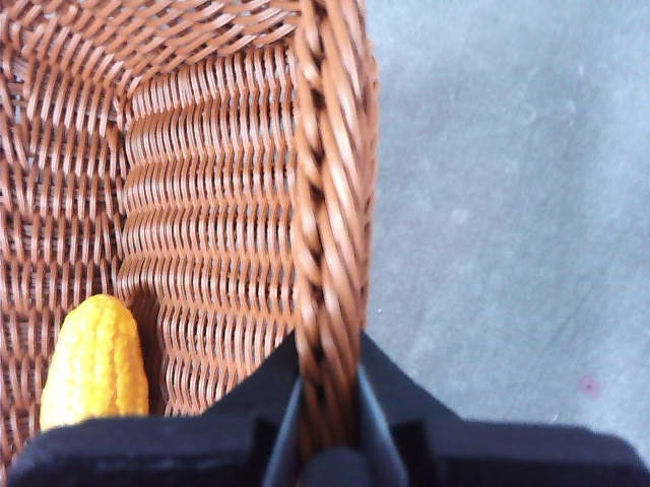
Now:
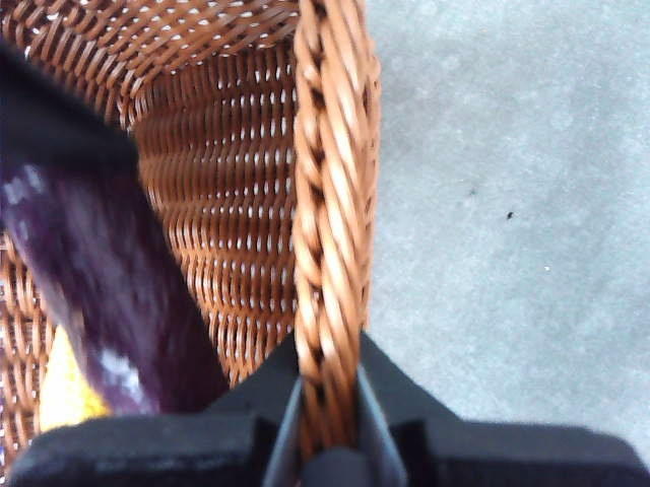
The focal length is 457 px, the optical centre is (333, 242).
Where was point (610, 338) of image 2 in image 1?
[434, 358]
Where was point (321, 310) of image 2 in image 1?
moved
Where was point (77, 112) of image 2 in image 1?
moved
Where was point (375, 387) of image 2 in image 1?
on the gripper
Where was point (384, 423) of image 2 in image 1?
on the gripper
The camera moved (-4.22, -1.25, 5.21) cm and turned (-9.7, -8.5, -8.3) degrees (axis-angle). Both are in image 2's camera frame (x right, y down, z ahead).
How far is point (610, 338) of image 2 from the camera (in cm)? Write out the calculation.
Match in image 1: (434, 358)
Lens distortion: small
Without the rotation = (434, 358) rotated by (9.7, 8.5, 8.3) degrees = (491, 300)
Disparity in x = 491 - 610 = -119 px
Pixels from centre = 491 - 333 = 158 px
Depth = (focal length * move right - pixels from centre * move ahead) / disparity = (457 * (-4.22) - 158 * 5.21) / (-119) = (-1928.54 - 823.18) / (-119) = -2751.72 / (-119) = 23.1 cm
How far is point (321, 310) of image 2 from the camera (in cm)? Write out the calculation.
Match in image 1: it moved, so can't triangulate
Depth ~ 9.7 cm
